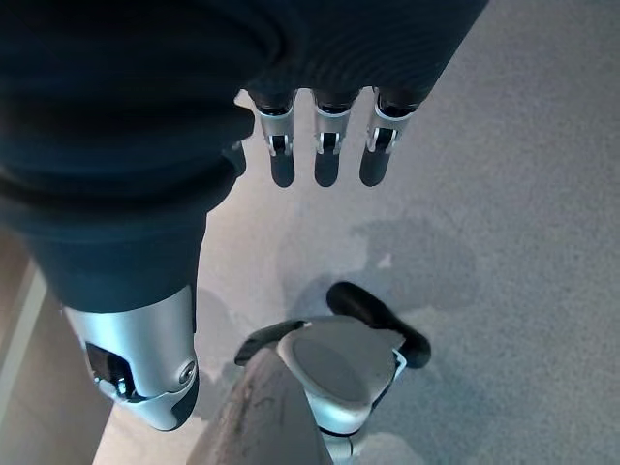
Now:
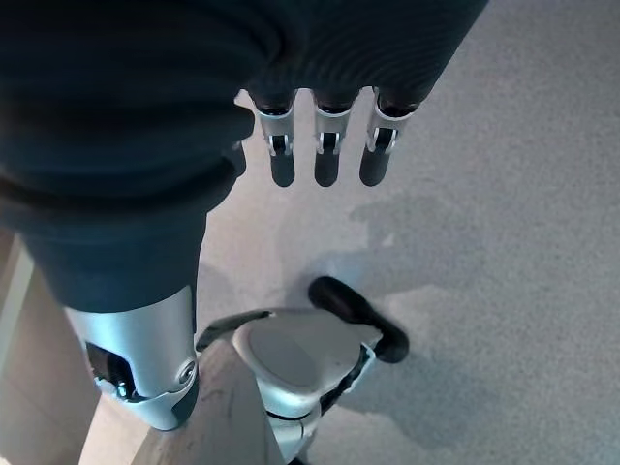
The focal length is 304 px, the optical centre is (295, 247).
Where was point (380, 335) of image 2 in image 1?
[402, 340]
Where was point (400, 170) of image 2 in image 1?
[415, 177]
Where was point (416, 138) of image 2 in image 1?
[429, 145]
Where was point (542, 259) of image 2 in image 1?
[562, 259]
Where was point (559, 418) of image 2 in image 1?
[589, 421]
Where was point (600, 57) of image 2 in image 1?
[604, 65]
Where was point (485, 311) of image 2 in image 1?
[507, 313]
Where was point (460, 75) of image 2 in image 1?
[470, 85]
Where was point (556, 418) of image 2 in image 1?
[586, 421]
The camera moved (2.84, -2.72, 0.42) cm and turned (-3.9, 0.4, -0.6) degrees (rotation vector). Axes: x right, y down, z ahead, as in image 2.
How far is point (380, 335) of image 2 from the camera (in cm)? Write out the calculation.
Same point in image 1: (402, 340)
Lens distortion: small
Corrected for the turn = (402, 340) rotated by (3.9, -0.4, 0.6) degrees = (397, 319)
Parallax in x = 397 - 380 = 17 px
Pixels from centre = 397 - 295 = 102 px
Depth = (focal length · move right - pixels from centre · move ahead) / parallax = (304 · 2.84 - 102 · 0.42) / 17 = (863.36 - 42.84) / 17 = 820.52 / 17 = 48.3 cm
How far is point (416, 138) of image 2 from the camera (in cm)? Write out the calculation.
Same point in image 1: (429, 145)
Lens distortion: small
Corrected for the turn = (429, 145) rotated by (3.9, -0.4, 0.6) degrees = (431, 123)
Parallax in x = 431 - 416 = 15 px
Pixels from centre = 431 - 295 = 136 px
Depth = (focal length · move right - pixels from centre · move ahead) / parallax = (304 · 2.84 - 136 · 0.42) / 15 = (863.36 - 57.12) / 15 = 806.24 / 15 = 53.7 cm
